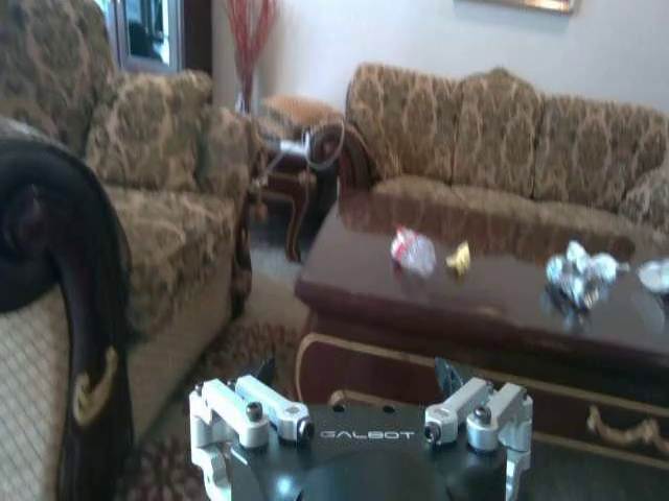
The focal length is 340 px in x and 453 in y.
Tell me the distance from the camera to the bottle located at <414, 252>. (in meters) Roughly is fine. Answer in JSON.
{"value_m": 0.7}
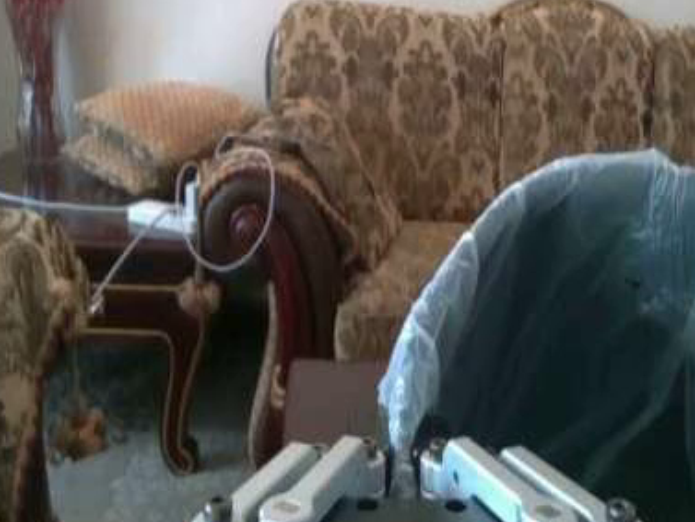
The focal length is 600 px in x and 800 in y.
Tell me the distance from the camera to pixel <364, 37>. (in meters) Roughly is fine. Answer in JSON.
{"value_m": 1.9}
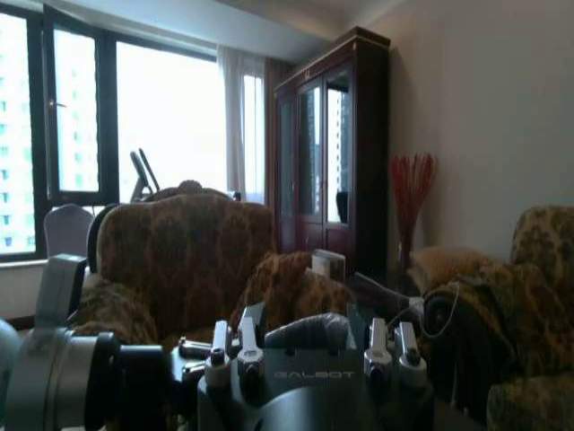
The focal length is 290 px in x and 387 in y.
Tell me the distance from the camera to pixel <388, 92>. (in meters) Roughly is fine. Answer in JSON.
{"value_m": 2.8}
